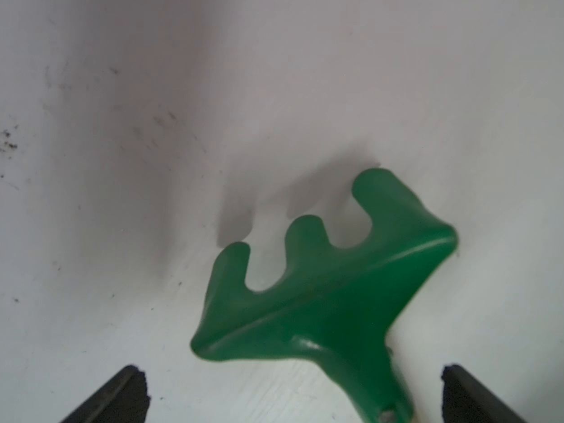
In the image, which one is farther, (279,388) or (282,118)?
(279,388)

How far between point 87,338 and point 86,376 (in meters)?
0.018

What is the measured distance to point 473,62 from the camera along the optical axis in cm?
9.6

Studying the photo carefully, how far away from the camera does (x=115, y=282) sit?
0.409ft

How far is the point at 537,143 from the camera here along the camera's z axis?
0.326 ft

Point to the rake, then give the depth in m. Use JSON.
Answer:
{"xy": [323, 295], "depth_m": 0.078}

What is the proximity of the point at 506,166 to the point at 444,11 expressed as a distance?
0.052 metres

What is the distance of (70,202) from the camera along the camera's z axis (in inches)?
4.64

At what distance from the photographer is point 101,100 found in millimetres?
109

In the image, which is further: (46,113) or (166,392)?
(166,392)

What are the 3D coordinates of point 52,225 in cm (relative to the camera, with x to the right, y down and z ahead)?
(-8.9, 0.5, 12.1)

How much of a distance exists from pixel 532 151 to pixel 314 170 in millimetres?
73

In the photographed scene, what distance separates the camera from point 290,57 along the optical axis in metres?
0.100

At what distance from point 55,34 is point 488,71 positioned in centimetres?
14.5

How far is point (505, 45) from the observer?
0.094m

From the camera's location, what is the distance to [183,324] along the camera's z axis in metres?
0.127

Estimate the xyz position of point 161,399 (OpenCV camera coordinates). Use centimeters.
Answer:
(-5.3, 7.7, 13.6)
